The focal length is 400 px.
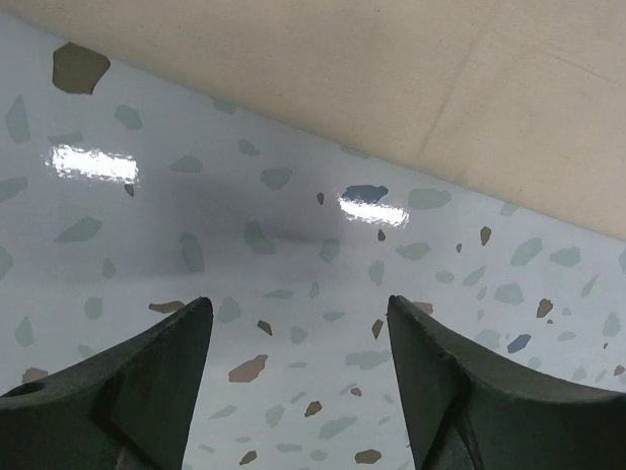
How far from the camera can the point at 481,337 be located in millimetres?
221

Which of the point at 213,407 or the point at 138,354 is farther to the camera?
the point at 213,407

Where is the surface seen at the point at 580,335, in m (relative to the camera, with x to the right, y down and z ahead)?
(0.167, 0.063, 0.240)

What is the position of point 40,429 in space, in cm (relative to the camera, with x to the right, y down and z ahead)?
(-3.9, 2.8, 5.6)

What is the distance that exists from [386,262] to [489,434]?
0.12m

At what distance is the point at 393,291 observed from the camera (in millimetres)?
192

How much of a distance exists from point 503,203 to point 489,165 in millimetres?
23

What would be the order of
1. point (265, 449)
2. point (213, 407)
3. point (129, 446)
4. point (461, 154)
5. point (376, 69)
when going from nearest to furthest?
point (129, 446) → point (376, 69) → point (461, 154) → point (213, 407) → point (265, 449)

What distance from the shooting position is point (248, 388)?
7.88 inches

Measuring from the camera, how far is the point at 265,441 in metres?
0.22

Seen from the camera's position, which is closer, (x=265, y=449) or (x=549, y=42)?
(x=549, y=42)

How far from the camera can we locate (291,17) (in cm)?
13.1

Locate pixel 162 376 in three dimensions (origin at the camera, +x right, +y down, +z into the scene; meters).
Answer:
(-0.038, 0.035, 0.100)

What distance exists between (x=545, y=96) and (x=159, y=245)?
0.552ft

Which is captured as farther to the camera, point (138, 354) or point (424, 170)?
point (424, 170)

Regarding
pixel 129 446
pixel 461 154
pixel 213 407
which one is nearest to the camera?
pixel 129 446

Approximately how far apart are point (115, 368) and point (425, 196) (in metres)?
0.14

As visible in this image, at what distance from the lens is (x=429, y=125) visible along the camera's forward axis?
0.16 meters

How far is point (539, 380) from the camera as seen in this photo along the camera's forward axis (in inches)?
2.85

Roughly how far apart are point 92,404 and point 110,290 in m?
0.10

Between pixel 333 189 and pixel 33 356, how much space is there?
14.4cm

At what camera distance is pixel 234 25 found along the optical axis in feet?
0.42

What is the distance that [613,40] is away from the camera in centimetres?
15.4
